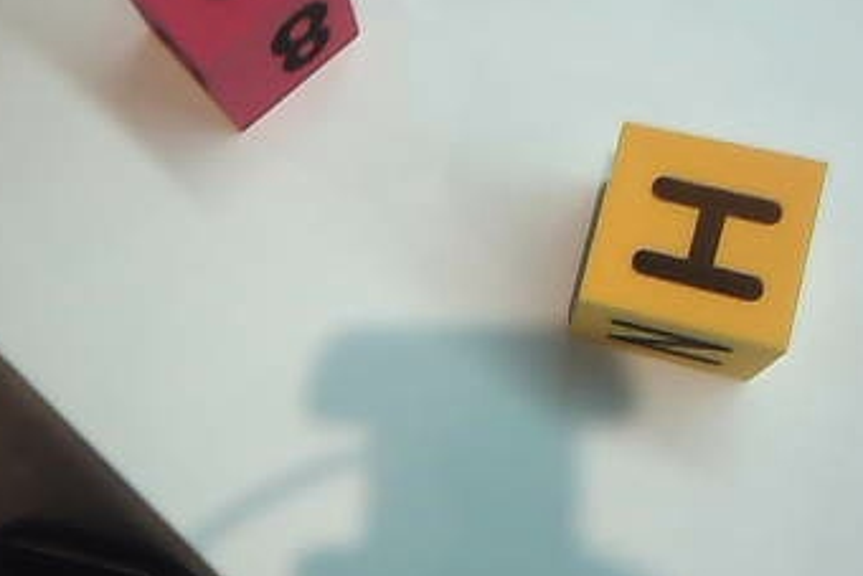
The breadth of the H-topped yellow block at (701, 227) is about 2.0 inches.
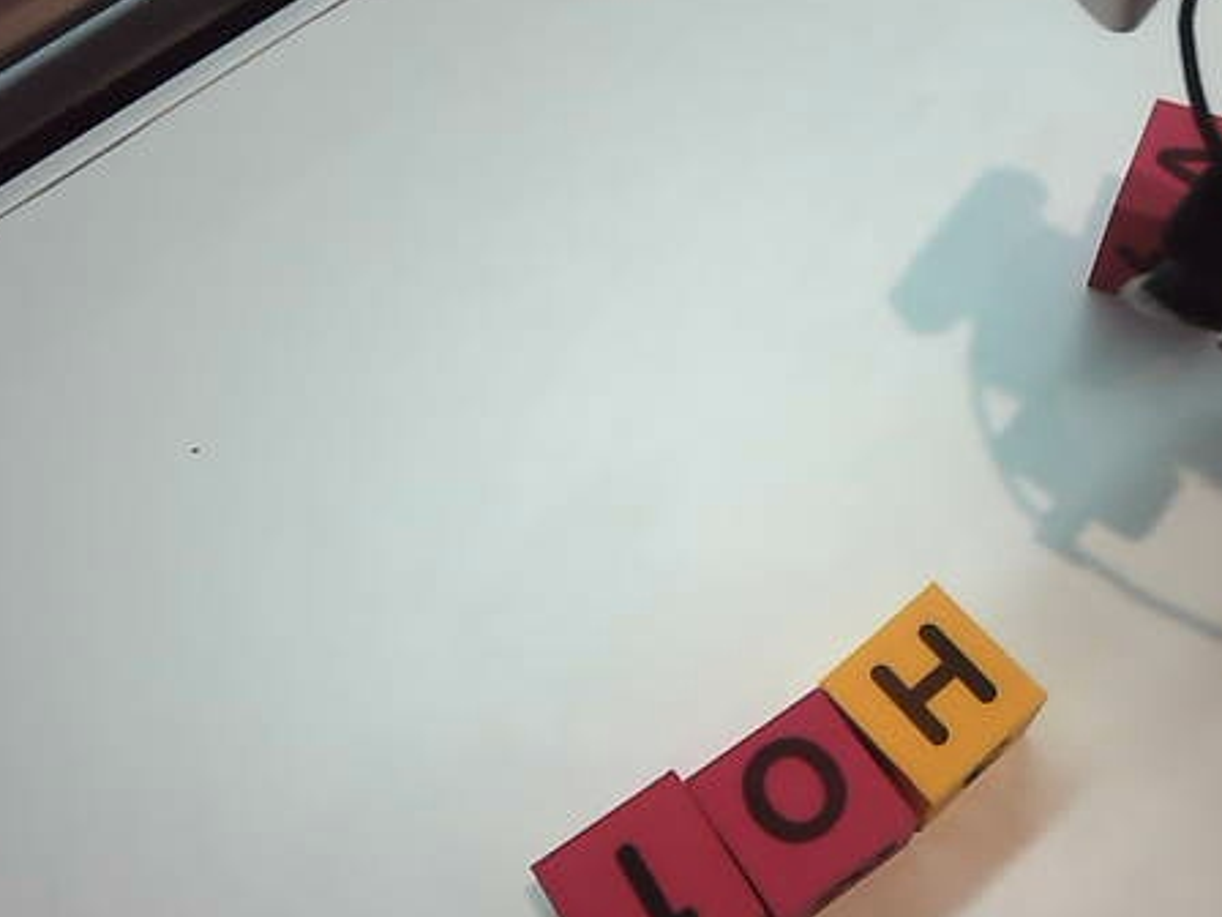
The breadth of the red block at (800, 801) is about 2.0 inches.
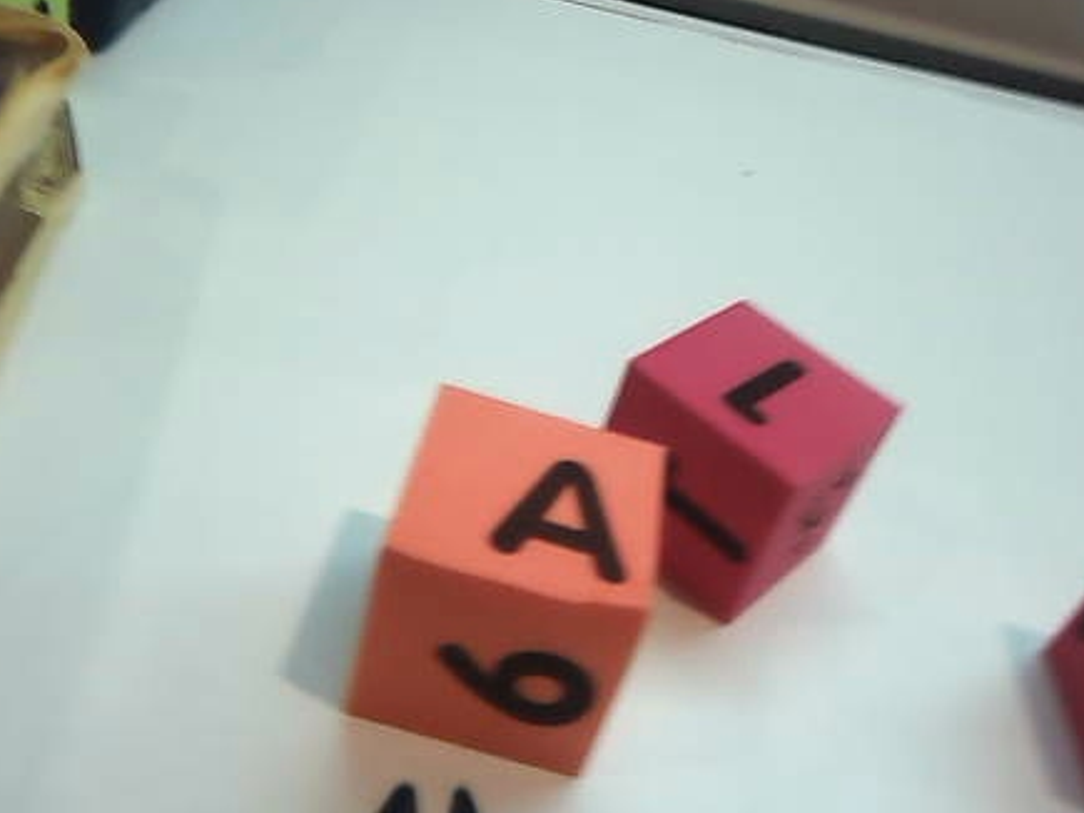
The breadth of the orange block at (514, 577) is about 2.0 inches.
